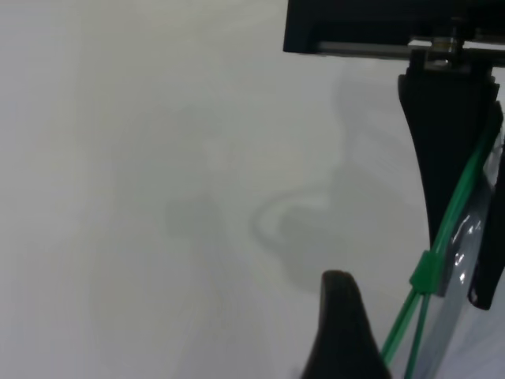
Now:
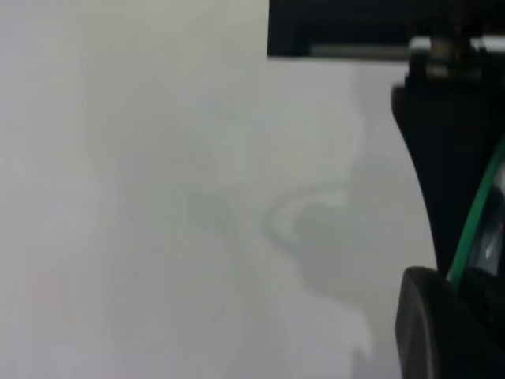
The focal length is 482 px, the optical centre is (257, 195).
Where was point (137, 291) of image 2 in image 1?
[111, 277]
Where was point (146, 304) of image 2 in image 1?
[119, 289]
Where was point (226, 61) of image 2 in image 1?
[209, 69]
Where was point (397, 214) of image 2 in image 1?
[358, 217]
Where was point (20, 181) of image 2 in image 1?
[0, 167]
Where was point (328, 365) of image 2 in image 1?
[288, 351]
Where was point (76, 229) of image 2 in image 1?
[54, 216]
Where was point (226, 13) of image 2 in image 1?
[212, 25]
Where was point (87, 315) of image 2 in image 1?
[61, 298]
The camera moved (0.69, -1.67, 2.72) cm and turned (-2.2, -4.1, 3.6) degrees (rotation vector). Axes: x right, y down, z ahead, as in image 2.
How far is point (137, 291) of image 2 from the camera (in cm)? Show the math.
In image 1: (111, 277)
Lens distortion: small
Corrected for the turn = (111, 277) rotated by (2.2, 4.1, -3.6) degrees = (153, 264)
Shift in y = 264 - 291 = -27 px
Pixels from centre = 264 - 195 = 69 px
Depth = (focal length * move down - pixels from centre * move ahead) / shift = (482 * (-1.67) - 69 * 2.72) / (-27) = (-804.94 - 187.68) / (-27) = -992.62 / (-27) = 36.8 cm
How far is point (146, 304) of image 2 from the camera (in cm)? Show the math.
In image 1: (119, 289)
Lens distortion: small
Corrected for the turn = (119, 289) rotated by (2.2, 4.1, -3.6) degrees = (162, 276)
Shift in y = 276 - 304 = -28 px
Pixels from centre = 276 - 195 = 81 px
Depth = (focal length * move down - pixels from centre * move ahead) / shift = (482 * (-1.67) - 81 * 2.72) / (-28) = (-804.94 - 220.32) / (-28) = -1025.26 / (-28) = 36.6 cm
